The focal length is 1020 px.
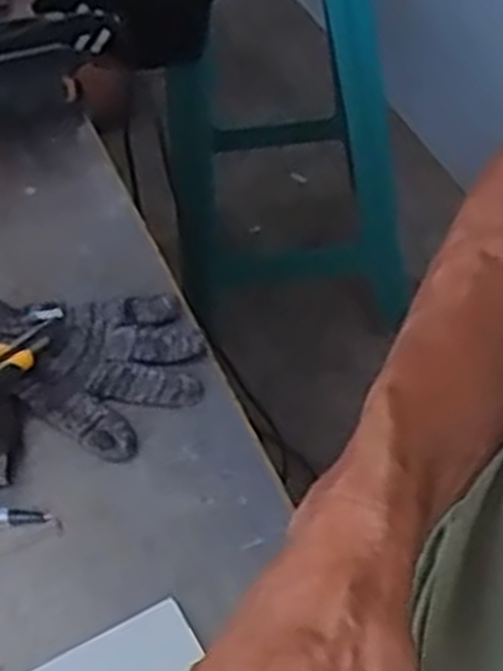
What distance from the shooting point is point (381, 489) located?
31.2cm

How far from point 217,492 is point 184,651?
10.6cm

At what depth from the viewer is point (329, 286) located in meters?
1.73

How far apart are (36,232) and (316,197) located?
4.145 feet

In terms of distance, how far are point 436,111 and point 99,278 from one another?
4.090 ft

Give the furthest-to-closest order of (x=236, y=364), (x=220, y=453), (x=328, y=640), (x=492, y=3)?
1. (x=492, y=3)
2. (x=236, y=364)
3. (x=220, y=453)
4. (x=328, y=640)

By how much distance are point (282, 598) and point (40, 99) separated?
0.70 m

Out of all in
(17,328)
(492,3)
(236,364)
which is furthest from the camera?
(492,3)

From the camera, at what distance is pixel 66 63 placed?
91.6 cm

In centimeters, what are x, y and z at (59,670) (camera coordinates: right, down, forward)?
(-10.5, 18.4, 56.0)

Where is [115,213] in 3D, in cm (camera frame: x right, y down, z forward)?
(-10.8, -9.7, 82.2)

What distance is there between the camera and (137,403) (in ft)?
2.25

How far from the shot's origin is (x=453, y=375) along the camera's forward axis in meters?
0.36

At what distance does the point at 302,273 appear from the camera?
1.71 m

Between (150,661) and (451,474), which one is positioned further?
(150,661)

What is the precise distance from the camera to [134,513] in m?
0.62

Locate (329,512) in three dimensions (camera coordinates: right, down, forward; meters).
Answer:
(0.024, 0.055, 0.315)

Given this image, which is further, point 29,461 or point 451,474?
point 29,461

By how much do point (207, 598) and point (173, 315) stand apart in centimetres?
22.9

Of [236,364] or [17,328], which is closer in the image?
[17,328]

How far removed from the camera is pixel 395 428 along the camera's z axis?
0.33m

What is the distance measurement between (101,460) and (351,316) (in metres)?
1.13

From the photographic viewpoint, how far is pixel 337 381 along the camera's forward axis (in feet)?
5.66
